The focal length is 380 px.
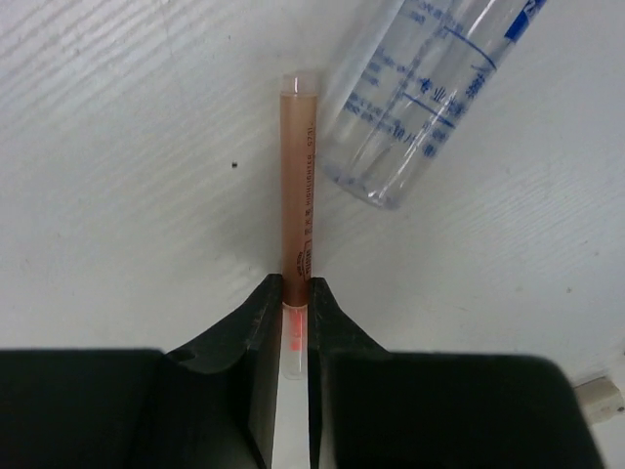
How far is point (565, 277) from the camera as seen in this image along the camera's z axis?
17.0 centimetres

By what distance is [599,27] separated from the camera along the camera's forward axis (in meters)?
0.121

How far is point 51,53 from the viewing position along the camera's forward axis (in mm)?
109

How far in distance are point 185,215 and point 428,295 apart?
106 mm

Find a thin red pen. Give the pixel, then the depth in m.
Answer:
[297,176], 0.127 m

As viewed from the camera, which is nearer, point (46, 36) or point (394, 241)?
point (46, 36)

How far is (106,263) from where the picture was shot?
143mm

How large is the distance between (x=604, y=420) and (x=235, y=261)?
0.220 m

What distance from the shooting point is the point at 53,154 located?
4.83 inches

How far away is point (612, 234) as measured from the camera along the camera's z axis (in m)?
0.161

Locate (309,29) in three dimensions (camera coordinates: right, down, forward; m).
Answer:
(0.000, -0.063, 0.113)

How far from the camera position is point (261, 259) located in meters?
0.149

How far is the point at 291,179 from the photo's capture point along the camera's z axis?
0.419 ft

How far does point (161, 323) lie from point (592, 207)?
18.3 centimetres

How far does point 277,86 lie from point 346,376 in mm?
105

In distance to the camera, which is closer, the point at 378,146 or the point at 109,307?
the point at 378,146

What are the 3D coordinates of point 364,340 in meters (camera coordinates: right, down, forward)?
(0.012, 0.022, 0.084)

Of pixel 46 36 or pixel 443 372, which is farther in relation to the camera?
pixel 46 36
